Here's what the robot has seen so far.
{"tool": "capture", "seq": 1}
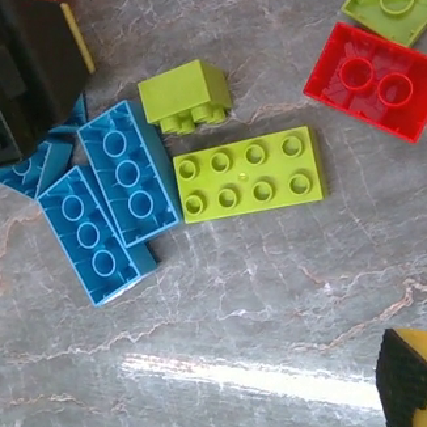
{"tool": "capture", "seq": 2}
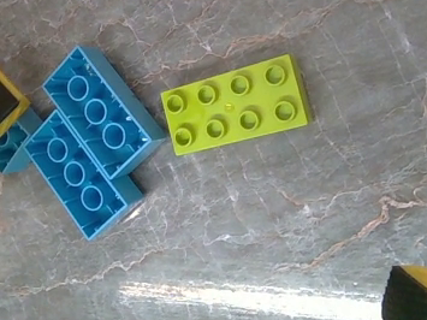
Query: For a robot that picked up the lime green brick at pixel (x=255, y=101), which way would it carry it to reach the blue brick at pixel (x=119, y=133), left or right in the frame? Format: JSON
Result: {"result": "left"}
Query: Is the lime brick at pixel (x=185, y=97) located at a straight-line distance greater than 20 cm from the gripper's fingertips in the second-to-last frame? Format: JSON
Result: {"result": false}
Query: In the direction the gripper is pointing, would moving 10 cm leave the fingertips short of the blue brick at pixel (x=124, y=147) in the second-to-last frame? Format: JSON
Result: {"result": true}
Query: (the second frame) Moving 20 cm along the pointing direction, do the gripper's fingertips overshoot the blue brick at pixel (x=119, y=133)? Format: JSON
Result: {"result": true}
